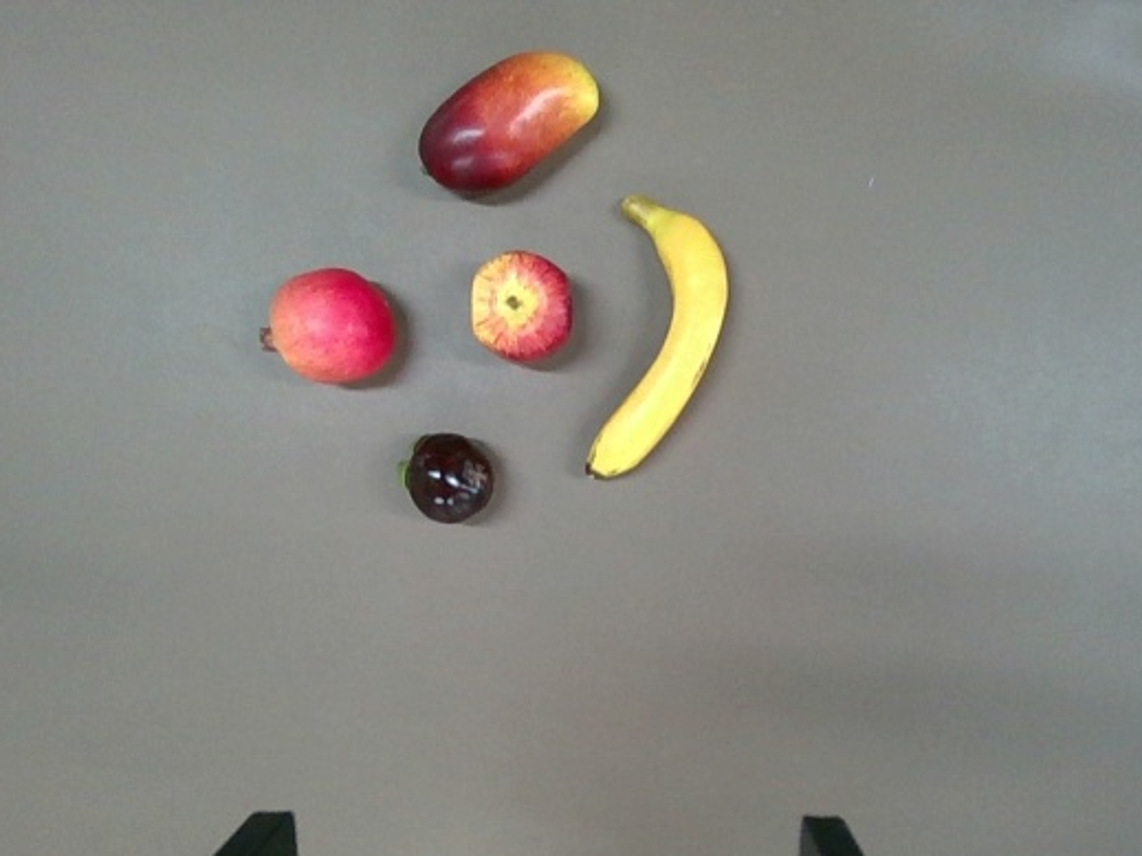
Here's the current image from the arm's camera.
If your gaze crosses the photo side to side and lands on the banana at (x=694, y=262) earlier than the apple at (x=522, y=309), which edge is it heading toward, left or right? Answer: left
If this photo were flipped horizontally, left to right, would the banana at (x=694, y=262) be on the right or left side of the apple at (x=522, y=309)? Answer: left
